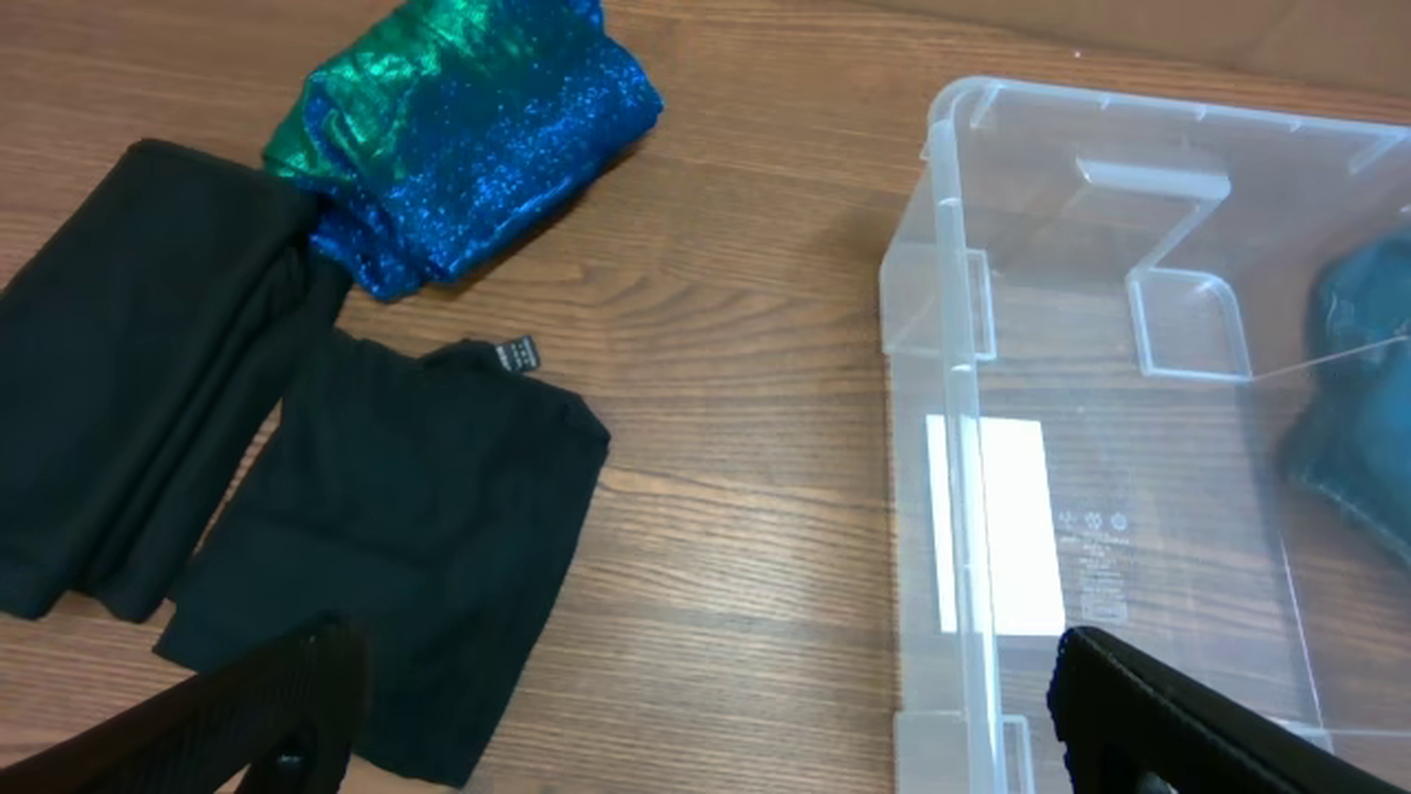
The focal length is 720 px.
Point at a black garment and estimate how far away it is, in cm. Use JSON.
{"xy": [400, 526], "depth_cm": 36.5}
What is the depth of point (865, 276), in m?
0.46
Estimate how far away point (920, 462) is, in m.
0.39
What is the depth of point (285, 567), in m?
0.35
